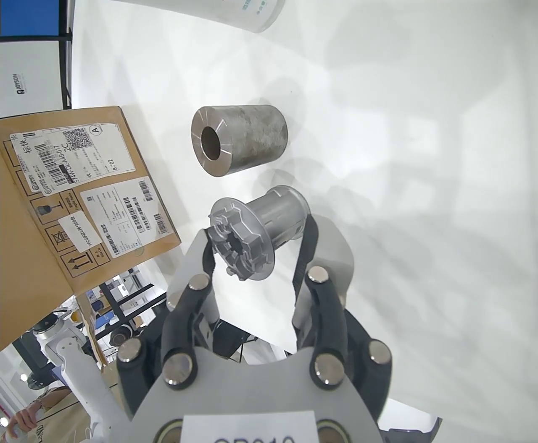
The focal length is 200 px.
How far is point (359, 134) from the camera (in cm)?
10.4
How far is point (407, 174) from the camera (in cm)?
9.8
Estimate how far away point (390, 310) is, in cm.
13.5
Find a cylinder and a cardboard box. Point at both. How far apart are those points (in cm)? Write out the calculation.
Cylinder: pixel (232, 139), depth: about 10.3 cm
Cardboard box: pixel (43, 268), depth: about 22.1 cm
Difference in the image plane: about 25.5 cm
Depth difference = 22.1 - 10.3 = 11.8 cm
Distance = sqrt(difference in the image plane^2 + depth difference^2) = sqrt(25.5^2 + 11.8^2) = 28.1 cm
